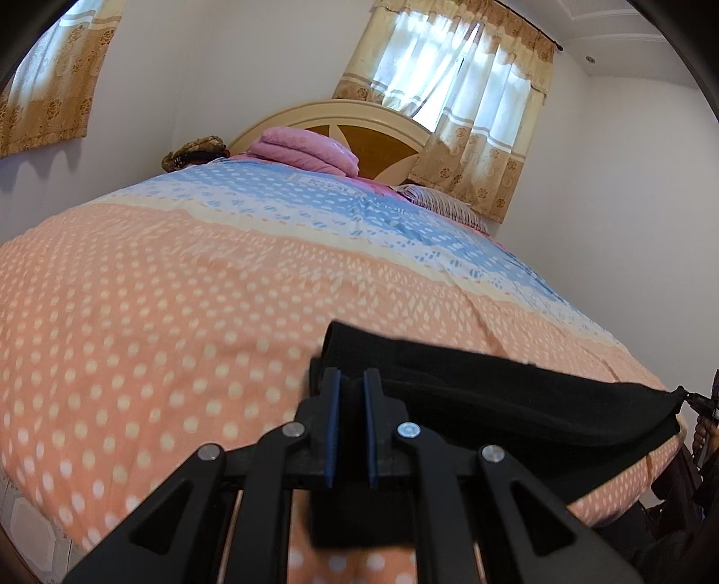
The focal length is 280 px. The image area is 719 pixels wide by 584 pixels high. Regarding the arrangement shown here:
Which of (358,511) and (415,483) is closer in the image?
(415,483)

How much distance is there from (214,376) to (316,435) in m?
0.11

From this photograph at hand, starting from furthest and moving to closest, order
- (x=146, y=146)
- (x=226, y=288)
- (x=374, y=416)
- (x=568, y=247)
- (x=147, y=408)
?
(x=568, y=247)
(x=146, y=146)
(x=226, y=288)
(x=147, y=408)
(x=374, y=416)

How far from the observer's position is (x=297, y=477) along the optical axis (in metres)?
0.06

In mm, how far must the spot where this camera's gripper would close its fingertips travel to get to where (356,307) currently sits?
155

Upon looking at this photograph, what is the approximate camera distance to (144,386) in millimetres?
125

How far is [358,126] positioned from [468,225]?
2.933ft

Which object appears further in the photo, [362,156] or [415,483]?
[362,156]

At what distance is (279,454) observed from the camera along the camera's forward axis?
6.5 cm

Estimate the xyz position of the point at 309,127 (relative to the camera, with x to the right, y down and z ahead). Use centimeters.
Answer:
(-25.3, -109.7, 140.6)

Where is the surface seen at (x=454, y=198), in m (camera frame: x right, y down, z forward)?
(0.638, -0.668, 1.516)

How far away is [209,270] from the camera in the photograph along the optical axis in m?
0.25

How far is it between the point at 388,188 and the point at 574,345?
1372 mm

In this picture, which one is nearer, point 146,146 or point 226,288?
point 226,288

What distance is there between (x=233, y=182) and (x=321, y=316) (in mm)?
566

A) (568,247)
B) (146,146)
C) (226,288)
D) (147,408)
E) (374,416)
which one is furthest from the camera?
(568,247)

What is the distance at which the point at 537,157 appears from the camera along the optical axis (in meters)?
1.48

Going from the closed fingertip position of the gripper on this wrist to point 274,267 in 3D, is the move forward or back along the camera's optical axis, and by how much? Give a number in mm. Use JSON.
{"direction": "forward", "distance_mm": 163}

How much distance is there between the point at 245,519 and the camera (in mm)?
43

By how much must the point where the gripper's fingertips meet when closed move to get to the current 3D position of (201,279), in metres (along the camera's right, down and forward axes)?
(-0.140, -0.061, 0.098)

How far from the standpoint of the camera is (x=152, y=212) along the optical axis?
12.19 inches

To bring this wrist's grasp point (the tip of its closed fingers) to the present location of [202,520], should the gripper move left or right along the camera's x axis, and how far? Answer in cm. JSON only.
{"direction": "left", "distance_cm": 3.3}

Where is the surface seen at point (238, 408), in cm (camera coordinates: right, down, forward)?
(-6.5, 5.9, 14.2)

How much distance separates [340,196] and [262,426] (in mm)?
785

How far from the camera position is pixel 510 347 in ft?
1.03

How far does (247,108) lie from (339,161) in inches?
32.09

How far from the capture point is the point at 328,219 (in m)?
0.50
